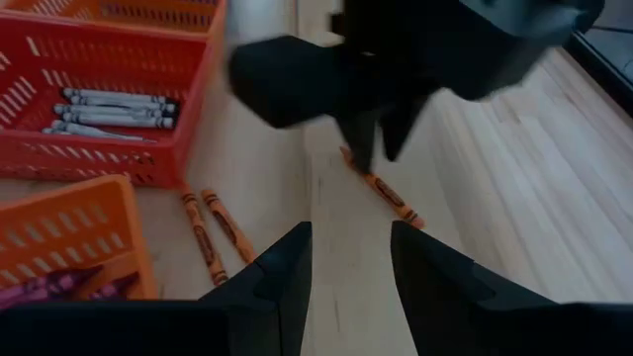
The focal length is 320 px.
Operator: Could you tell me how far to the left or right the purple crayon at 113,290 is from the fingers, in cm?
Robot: left by 12.2
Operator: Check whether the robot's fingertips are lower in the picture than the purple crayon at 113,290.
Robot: no
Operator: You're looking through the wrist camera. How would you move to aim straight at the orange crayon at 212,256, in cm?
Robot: left by 7.6 / down by 5.7
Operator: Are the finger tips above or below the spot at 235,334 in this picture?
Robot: above
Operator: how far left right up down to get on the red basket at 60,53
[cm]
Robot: left by 21.0 / up by 6.0
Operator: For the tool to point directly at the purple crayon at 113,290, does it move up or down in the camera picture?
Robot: down
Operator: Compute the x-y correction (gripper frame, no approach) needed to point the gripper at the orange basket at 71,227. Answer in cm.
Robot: left by 13.8 / down by 2.5
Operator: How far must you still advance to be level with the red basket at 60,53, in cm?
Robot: 16.7
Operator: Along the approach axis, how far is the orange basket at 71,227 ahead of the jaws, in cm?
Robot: 4.9
